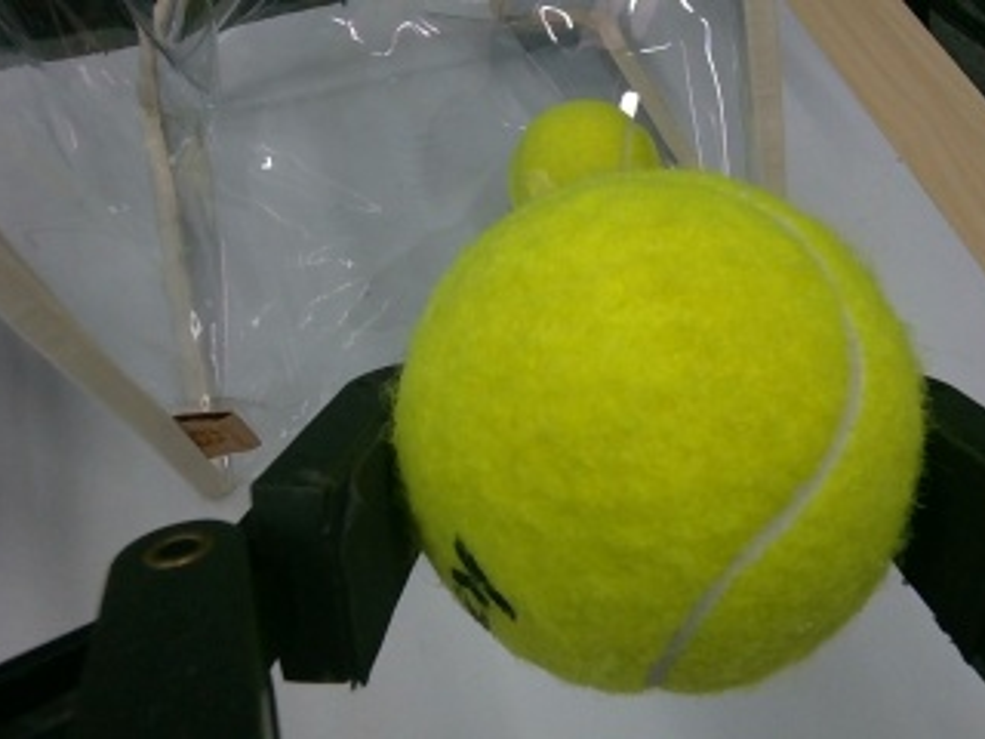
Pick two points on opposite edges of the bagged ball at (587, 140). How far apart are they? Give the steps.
Physical span ~ 5.4 cm
Edges: (513, 162), (640, 126)
Apparent span = sqrt((640 - 513)**2 + (162 - 126)**2) = 132 px
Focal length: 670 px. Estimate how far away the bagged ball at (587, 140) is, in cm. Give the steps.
Depth = focal length * physical span / apparent span = 670 * 5.4 / 132 = 27.4 cm
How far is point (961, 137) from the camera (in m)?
0.382
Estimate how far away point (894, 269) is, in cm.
32.0
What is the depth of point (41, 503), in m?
0.254
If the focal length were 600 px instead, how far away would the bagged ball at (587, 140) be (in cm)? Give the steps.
Depth = focal length * physical span / apparent span = 600 * 5.4 / 132 = 24.5 cm
